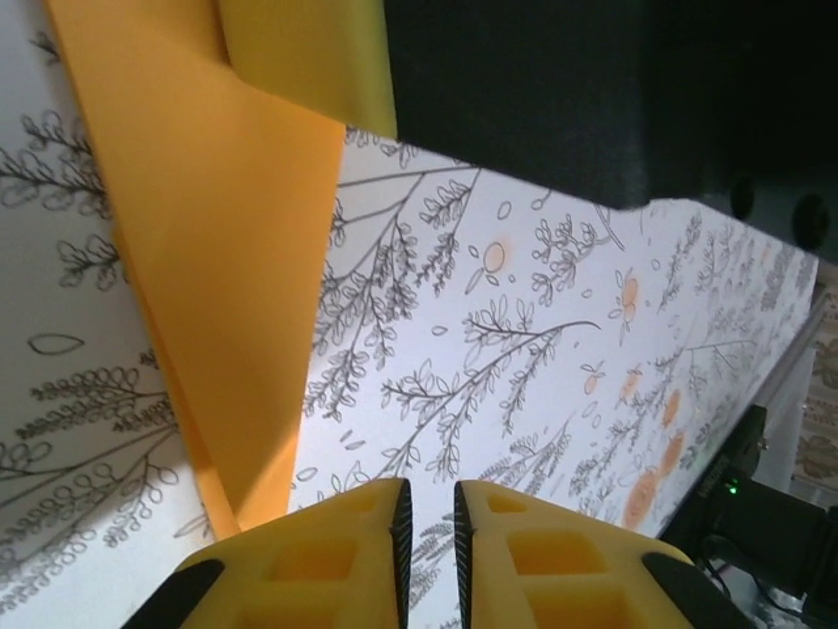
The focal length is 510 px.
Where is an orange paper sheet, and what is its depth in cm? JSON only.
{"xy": [219, 171], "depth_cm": 8.9}
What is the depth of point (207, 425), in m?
0.10
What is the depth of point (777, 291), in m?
0.39
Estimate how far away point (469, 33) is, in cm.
5.9
